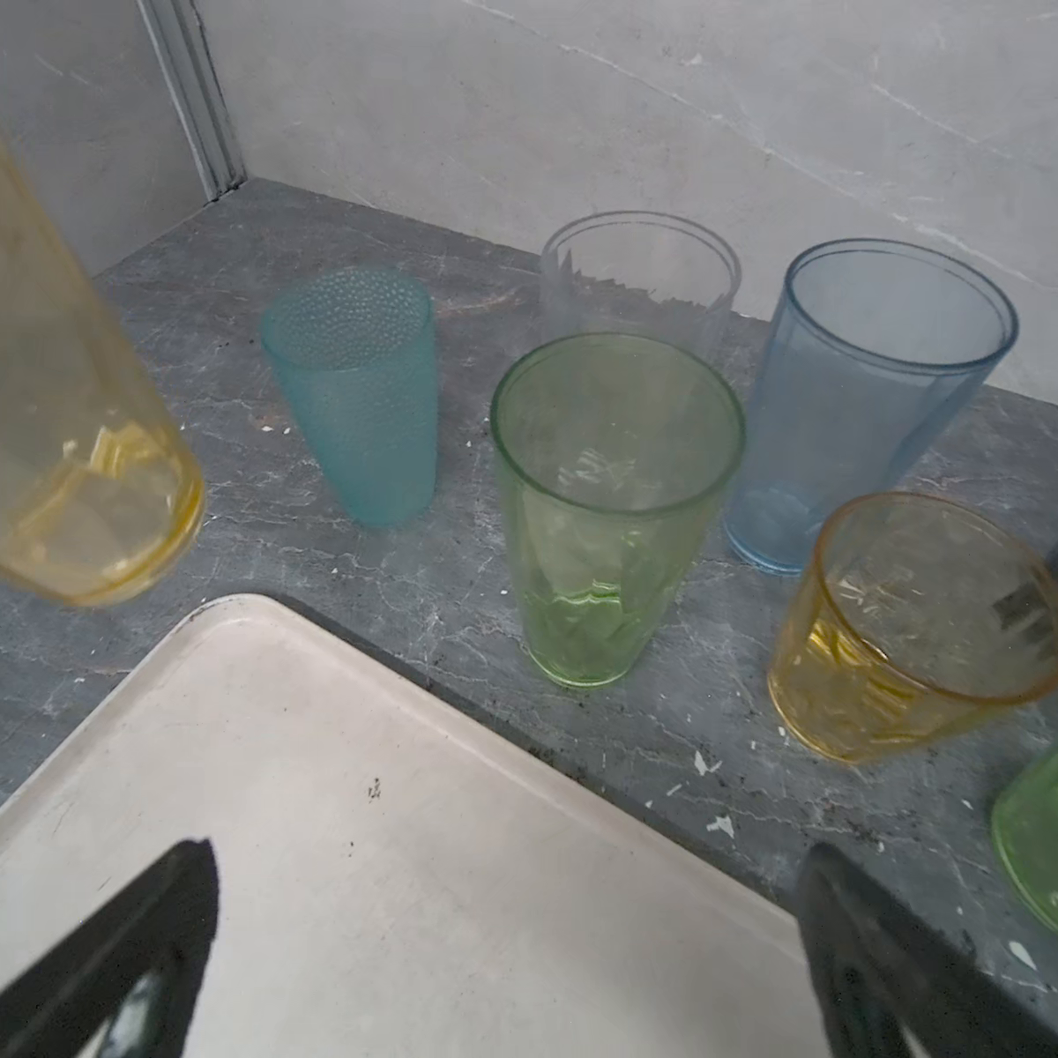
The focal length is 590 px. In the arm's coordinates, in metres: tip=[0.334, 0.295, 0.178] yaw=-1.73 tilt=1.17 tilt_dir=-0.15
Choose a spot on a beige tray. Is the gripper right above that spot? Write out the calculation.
Beige tray: pixel (451, 909)
Going straight down, the gripper lands at: (518, 982)
Error right in the image ≈ -0.027 m
Error up in the image ≈ 0.021 m
Image right, in the arm's axes = (cos(yaw), sin(yaw)) = (cos(-1.73), sin(-1.73)) = (-0.159, -0.987)
Image up, in the arm's axes = (-sin(yaw), cos(yaw)) = (0.987, -0.159)
Move = error right × image right + error up × image up = -0.027 × (-0.159, -0.987) + 0.021 × (0.987, -0.159) = (0.025, 0.023) m
Goal = tip + move = (0.334, 0.295) + (0.025, 0.023) = (0.359, 0.318) m
Distance to move = √(0.025² + 0.023²) = 0.034 m
Lined up (within 0.02 m)? 0.034 ≥ 0.02, so no
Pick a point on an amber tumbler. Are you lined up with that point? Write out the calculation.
Amber tumbler: pixel (910, 553)
Going straight down, the gripper lands at: (518, 982)
Error right in the image ≈ 0.163 m
Error up in the image ≈ 0.131 m
Image right, in the arm's axes = (cos(yaw), sin(yaw)) = (cos(-1.73), sin(-1.73)) = (-0.159, -0.987)
Image up, in the arm's axes = (-sin(yaw), cos(yaw)) = (0.987, -0.159)
Move = error right × image right + error up × image up = 0.163 × (-0.159, -0.987) + 0.131 × (0.987, -0.159) = (0.103, -0.182) m
Goal = tip + move = (0.334, 0.295) + (0.103, -0.182) = (0.437, 0.113) m
Distance to move = √(0.103² + (-0.182)²) = 0.209 m
Lined up (within 0.02 m)? 0.209 ≥ 0.02, so no
